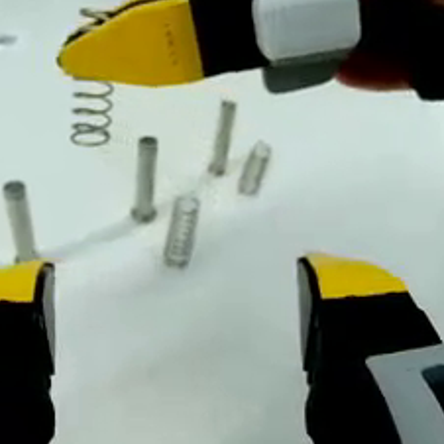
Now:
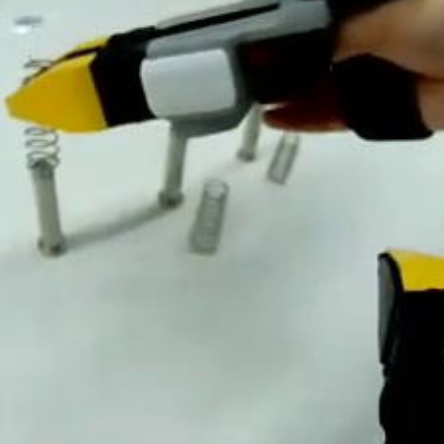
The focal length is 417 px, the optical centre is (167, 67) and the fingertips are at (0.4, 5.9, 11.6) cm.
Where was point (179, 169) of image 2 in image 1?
[150, 186]
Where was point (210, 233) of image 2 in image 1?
[182, 246]
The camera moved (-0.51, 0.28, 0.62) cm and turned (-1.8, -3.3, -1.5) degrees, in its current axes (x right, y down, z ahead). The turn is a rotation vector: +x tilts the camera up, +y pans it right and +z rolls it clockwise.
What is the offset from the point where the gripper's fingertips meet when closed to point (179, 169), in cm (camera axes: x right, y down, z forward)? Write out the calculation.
Same point in image 1: (150, 186)
Lens distortion: small
With the camera's turn undone = (150, 186) rotated by (1.8, 3.3, 1.5) degrees = (171, 172)
Parallax in x = 171 - 179 = -8 px, too small to triangulate
Depth ≈ 24.2 cm
Right of the camera ≈ 0.7 cm
Down from the camera ≈ 6.1 cm
From the fingertips = (right, down, depth) - fingertips = (0.7, 6.1, 24.2) - (0.4, 5.9, 11.6) = (0.3, 0.2, 12.6) cm
Would the fingertips close on that exact spot? no
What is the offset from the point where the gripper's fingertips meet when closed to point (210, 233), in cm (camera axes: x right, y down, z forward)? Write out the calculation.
Same point in image 1: (182, 246)
Lens distortion: too large to triangulate
Depth ≈ 22.3 cm
Right of the camera ≈ 2.4 cm
Down from the camera ≈ 9.4 cm
From the fingertips = (right, down, depth) - fingertips = (2.4, 9.4, 22.3) - (0.4, 5.9, 11.6) = (2.0, 3.5, 10.7) cm
Would the fingertips close on that exact spot? no
